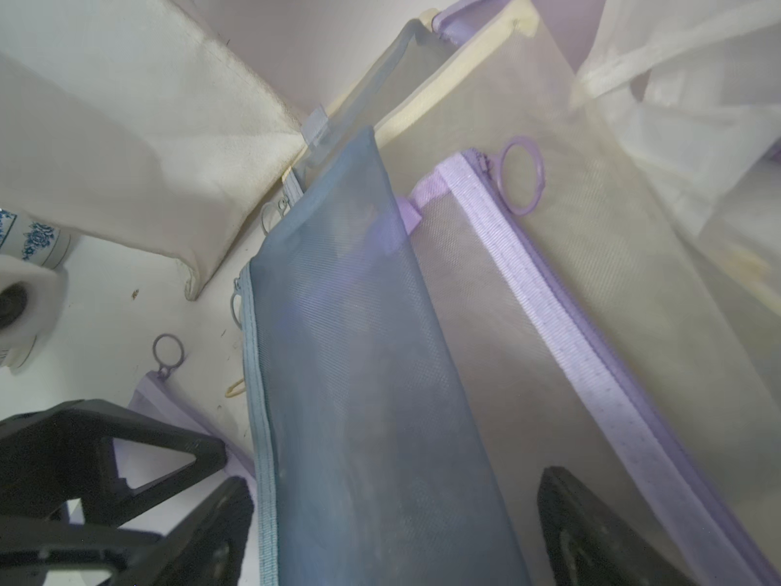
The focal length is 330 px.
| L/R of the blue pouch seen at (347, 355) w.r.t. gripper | Left |
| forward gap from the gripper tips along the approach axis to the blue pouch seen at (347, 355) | 0.06 m |
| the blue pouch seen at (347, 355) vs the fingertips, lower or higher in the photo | Higher |
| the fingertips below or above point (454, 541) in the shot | Above |
